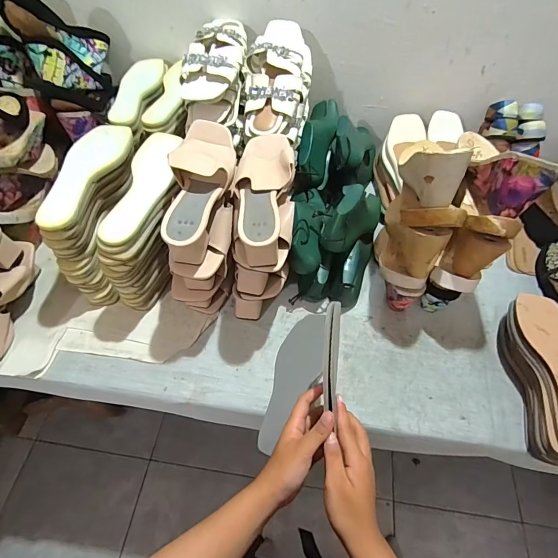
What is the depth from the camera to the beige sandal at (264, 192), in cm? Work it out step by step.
Edge pixels: (270, 134), (253, 268)
Physical size parallel to the image plane: about 21.2 cm
Size in the image = sqrt((270 - 253)^2 + (268 - 134)^2) = 135 px
Focal length: about 360 px
Distance from the camera = focal length * physical size / size in the image = 360 * 21.2 / 135 = 56.5 cm
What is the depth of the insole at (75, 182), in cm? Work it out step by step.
Edge pixels: (127, 126), (38, 227)
Physical size parallel to the image plane: about 21.4 cm
Size in the image = sqrt((127 - 38)^2 + (227 - 126)^2) = 135 px
Distance from the camera = focal length * physical size / size in the image = 360 * 21.4 / 135 = 57.1 cm
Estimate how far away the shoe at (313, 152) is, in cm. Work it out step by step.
Edge pixels: (326, 100), (304, 191)
Physical size parallel to the image plane: about 20.7 cm
Size in the image = sqrt((326 - 304)^2 + (191 - 100)^2) = 94 px
Distance from the camera = focal length * physical size / size in the image = 360 * 20.7 / 94 = 79.3 cm
